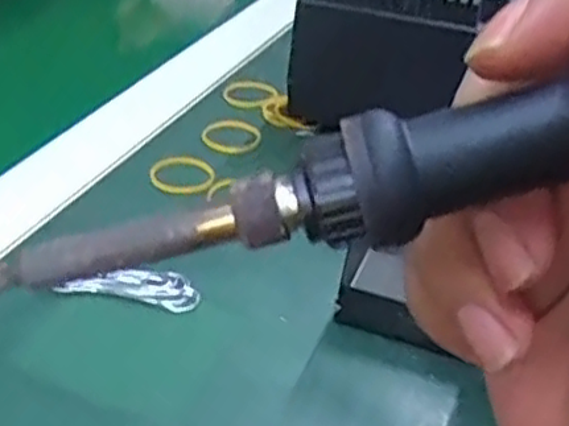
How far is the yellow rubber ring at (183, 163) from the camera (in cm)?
40.7
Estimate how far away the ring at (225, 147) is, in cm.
44.0
